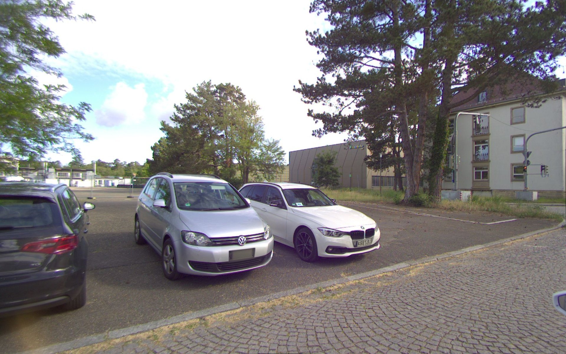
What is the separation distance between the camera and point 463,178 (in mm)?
41888

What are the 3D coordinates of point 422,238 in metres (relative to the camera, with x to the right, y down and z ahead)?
(3.75, 1.55, 7.94)

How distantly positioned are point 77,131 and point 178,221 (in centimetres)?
1178

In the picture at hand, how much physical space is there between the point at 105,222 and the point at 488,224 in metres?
13.2

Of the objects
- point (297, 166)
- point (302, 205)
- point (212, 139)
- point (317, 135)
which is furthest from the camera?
point (297, 166)

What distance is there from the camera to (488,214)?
519 inches

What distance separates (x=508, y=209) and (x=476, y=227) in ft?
18.6

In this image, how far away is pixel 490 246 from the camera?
745 centimetres

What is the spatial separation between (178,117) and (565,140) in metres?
53.7

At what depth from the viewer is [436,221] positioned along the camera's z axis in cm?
1096

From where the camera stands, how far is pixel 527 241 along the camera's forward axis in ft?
26.1

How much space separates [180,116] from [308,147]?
33.2 meters

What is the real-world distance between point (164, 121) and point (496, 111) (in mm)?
47442

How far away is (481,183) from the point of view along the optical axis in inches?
1574

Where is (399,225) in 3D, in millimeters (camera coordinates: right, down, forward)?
(3837, 1504, 9710)

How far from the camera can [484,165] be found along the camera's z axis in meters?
44.0

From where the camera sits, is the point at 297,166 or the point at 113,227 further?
the point at 297,166

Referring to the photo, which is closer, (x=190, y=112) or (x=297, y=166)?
(x=190, y=112)

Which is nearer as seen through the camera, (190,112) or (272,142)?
(272,142)

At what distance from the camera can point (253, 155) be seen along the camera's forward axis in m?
46.3

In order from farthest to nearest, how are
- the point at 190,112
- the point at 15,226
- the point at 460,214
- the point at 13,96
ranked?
the point at 190,112 → the point at 460,214 → the point at 13,96 → the point at 15,226

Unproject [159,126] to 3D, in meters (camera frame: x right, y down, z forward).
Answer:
(-20.23, -8.17, 46.79)

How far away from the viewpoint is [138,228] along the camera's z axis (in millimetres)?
7747
